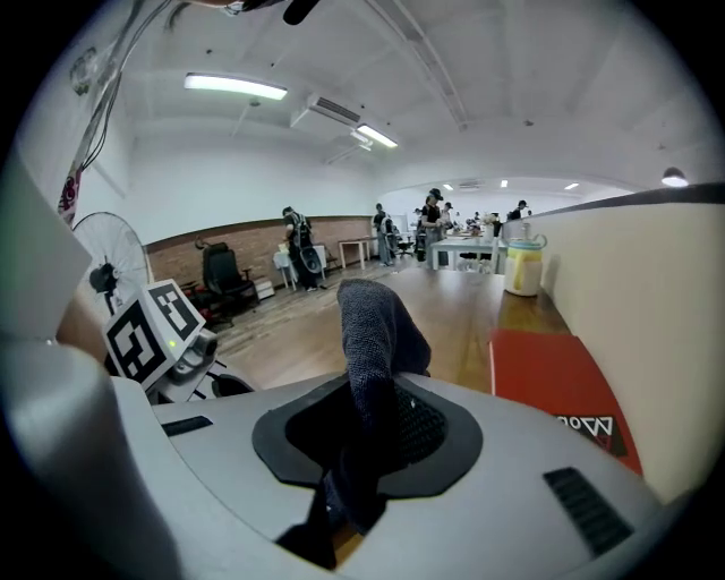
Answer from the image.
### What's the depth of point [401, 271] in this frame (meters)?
0.828 m

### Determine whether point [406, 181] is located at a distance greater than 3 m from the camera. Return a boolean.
true

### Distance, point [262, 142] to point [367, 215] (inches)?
128.3 in

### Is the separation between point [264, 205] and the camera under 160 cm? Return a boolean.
false

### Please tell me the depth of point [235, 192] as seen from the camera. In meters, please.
2.248 m

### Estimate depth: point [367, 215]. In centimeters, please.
484.0 cm

